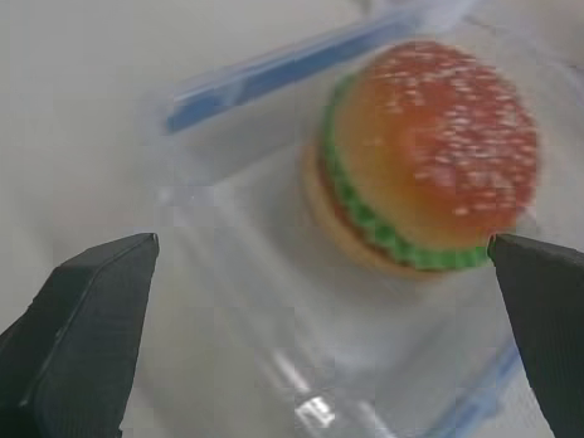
The toy burger at pixel (427, 156) lies at roughly 0.174 metres from the camera.
Between the spot at (473, 229) and the spot at (263, 178), the object deeper in the scene is the spot at (263, 178).
From the viewpoint of this photo, the spot at (437, 349) is 0.194 metres away.
Looking through the camera, the spot at (237, 214) is about 0.195 metres away.
Between the spot at (530, 330) and the spot at (253, 246), the nearer to the camera turns out to be the spot at (530, 330).
In this image, the depth of the spot at (405, 355) is roughly 0.191 metres.
